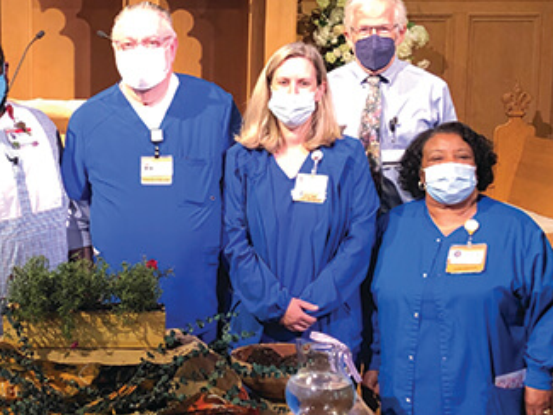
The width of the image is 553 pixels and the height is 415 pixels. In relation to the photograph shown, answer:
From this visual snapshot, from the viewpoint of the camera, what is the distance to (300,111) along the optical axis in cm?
311

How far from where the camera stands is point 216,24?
6891 mm

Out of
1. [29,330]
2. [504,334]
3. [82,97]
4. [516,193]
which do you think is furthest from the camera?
[82,97]

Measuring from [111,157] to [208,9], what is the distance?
3.85 metres

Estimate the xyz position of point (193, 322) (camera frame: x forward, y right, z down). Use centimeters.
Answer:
(320, -25, 34)

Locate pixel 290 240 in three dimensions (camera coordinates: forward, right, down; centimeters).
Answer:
(312, 4, 9)

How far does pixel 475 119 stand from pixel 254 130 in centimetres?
477

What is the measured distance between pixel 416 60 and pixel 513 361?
15.6 feet

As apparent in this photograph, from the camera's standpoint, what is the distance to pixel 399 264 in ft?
9.72

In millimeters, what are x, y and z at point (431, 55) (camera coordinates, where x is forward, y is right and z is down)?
(7536, 1021, -1020)

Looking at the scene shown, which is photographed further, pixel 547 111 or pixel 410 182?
pixel 547 111

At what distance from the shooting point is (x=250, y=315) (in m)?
3.13

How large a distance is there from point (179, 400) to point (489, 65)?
18.4ft

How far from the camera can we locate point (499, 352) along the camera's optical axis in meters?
2.91

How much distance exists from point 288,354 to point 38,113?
3.47ft

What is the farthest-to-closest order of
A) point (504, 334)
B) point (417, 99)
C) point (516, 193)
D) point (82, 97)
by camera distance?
point (82, 97) > point (516, 193) > point (417, 99) > point (504, 334)

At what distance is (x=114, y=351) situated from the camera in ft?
7.98

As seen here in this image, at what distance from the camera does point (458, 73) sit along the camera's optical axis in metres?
7.60

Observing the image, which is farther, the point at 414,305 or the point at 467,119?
the point at 467,119

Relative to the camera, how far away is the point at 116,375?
97.6 inches

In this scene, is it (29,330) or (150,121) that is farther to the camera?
(150,121)

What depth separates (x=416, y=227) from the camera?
297 centimetres

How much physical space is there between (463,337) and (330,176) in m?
0.59
